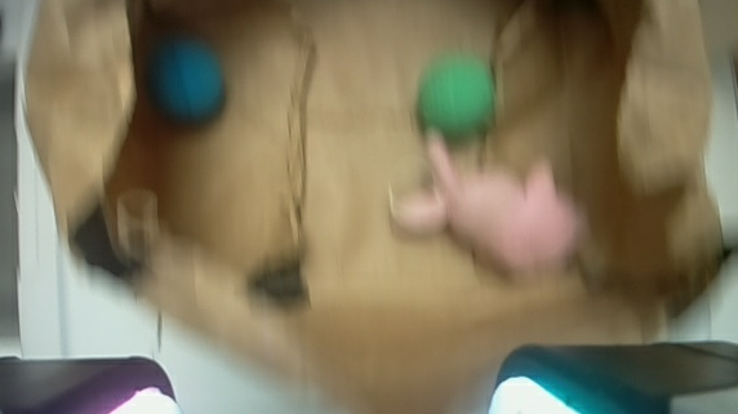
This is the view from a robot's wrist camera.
- estimated width of the smaller teal-blue ball at (185,76): 0.039 m.
- straight-line distance the green ball at (458,83) to the brown paper bag at (323,17): 0.088 m.
- the green ball at (458,83) width: 0.038 m.
- the pink plush toy at (524,227) distance from the smaller teal-blue ball at (185,76): 0.192 m.
